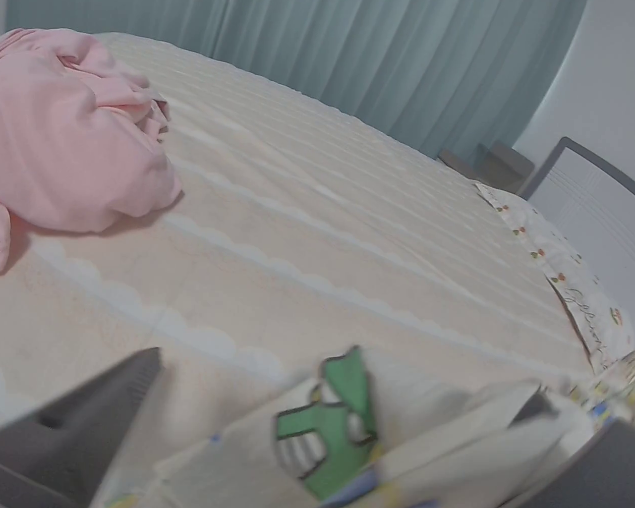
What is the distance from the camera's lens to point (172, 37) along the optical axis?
84.4 cm

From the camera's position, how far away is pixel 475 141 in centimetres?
133.4

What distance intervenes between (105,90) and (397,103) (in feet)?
4.27

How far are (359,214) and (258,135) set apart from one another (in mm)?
186

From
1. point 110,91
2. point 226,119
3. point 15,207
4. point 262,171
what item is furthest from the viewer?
point 226,119

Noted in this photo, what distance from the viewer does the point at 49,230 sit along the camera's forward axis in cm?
10.5

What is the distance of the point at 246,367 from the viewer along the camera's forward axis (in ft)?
0.42

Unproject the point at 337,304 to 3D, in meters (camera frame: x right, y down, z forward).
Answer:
(0.015, 0.037, 0.194)

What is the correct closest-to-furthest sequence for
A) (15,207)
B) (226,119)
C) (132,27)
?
(15,207) → (226,119) → (132,27)

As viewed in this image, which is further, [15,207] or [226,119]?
[226,119]

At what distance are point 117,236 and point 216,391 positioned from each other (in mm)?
112

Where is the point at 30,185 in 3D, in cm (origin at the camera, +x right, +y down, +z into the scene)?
(-15.2, -3.3, 8.3)

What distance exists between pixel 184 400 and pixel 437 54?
1471mm

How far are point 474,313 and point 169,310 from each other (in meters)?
0.31

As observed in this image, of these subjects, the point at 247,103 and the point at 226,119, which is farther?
the point at 247,103

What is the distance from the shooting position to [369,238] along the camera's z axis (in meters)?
0.28

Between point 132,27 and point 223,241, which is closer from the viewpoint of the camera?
point 223,241

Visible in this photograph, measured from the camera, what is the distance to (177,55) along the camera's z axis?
591 millimetres

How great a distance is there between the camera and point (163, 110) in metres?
0.26

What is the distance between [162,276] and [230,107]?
387mm

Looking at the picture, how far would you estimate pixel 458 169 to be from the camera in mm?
1276

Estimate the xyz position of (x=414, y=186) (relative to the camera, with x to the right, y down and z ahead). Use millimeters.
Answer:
(211, -137, 546)

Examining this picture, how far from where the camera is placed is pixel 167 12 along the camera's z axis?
0.76 metres
